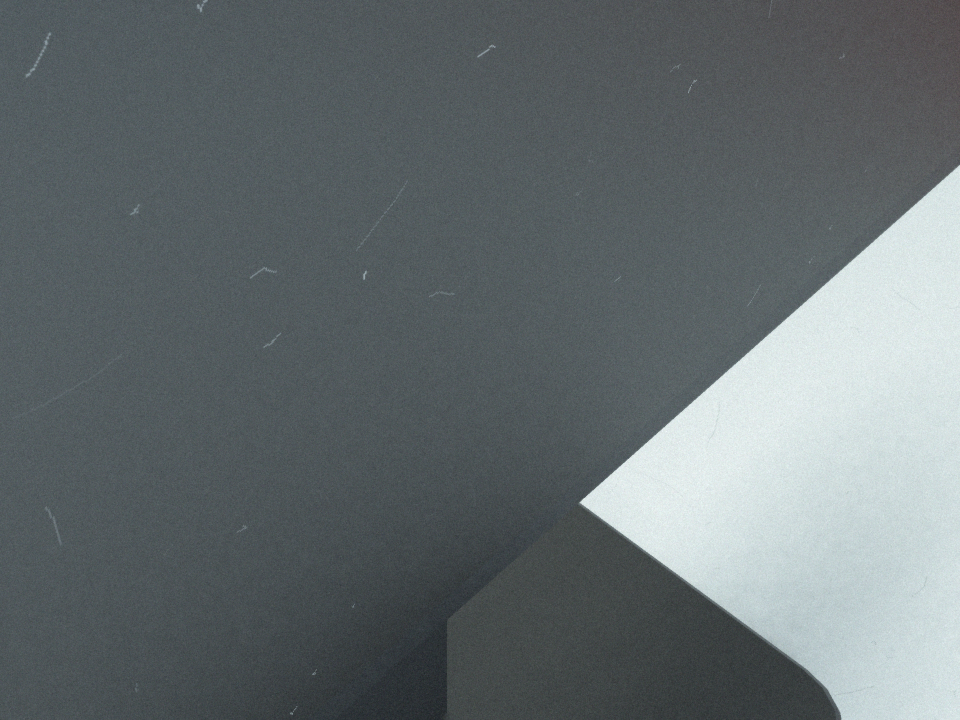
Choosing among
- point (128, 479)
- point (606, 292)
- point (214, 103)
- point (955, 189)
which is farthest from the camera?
point (955, 189)

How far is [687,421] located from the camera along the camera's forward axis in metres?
0.588

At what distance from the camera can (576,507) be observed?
55.2cm

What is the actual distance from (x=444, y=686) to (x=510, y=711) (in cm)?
2.4

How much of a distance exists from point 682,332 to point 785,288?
53mm

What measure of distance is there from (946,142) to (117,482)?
317 mm

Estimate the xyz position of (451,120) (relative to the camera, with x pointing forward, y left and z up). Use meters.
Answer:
(0.322, 0.005, 0.043)

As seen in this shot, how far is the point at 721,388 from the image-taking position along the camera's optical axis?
598 millimetres

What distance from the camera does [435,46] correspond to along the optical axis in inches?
12.05

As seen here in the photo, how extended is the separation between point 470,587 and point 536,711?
0.250 ft

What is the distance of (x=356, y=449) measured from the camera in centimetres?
36.1

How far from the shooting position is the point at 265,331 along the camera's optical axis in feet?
1.029

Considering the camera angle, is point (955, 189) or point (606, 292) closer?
point (606, 292)

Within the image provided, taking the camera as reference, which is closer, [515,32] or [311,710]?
[515,32]

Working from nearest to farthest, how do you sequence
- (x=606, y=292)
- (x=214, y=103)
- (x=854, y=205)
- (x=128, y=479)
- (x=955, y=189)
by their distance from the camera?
(x=214, y=103)
(x=128, y=479)
(x=606, y=292)
(x=854, y=205)
(x=955, y=189)

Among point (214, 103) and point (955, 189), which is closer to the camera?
point (214, 103)

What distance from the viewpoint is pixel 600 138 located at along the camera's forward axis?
1.210 ft

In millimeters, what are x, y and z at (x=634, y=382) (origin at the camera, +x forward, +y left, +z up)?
(452, -39, -6)

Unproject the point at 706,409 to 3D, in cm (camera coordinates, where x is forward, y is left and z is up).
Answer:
(59.2, -7.5, -1.6)

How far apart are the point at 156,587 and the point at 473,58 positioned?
0.371 ft

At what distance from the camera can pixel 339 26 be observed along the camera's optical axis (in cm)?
28.3

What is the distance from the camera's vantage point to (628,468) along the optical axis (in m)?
0.575

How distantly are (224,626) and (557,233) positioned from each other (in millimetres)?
106
